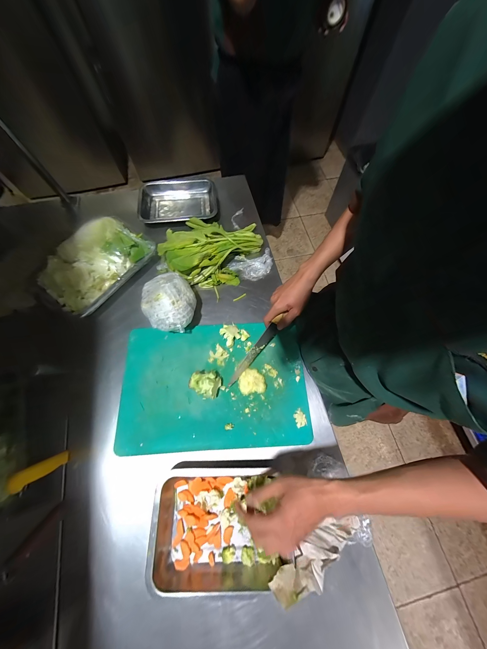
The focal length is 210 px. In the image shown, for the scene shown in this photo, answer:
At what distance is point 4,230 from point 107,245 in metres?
0.480

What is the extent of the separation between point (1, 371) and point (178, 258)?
1.537 ft

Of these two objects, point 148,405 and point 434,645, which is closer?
point 148,405

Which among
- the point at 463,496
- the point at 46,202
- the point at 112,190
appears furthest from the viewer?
the point at 112,190

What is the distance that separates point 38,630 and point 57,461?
9.75 inches

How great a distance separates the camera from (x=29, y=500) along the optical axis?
0.445 m

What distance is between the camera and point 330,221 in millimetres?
1661

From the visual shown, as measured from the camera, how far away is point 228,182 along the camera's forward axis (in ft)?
2.443

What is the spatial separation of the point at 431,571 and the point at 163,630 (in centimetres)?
140.7

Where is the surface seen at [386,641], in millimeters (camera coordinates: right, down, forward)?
(283, 628, 415)

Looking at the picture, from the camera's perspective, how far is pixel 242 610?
0.385 m

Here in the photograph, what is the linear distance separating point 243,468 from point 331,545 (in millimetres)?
209

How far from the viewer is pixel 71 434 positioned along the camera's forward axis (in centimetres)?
52.2

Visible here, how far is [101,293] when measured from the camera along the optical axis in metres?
0.572

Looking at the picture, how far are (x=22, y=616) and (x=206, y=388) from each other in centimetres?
47.0

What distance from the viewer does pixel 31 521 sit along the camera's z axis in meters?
0.433

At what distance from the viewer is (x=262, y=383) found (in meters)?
0.489

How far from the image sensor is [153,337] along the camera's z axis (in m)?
0.549

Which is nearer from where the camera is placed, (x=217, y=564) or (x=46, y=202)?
(x=217, y=564)

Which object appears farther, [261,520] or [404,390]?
[261,520]

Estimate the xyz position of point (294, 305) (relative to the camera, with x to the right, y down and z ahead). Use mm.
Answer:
(112, -43, 458)

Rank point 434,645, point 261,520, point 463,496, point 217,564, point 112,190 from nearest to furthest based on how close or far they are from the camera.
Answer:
1. point 463,496
2. point 261,520
3. point 217,564
4. point 434,645
5. point 112,190

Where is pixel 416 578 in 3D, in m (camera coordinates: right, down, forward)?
(0.837, 1.223, 1.009)
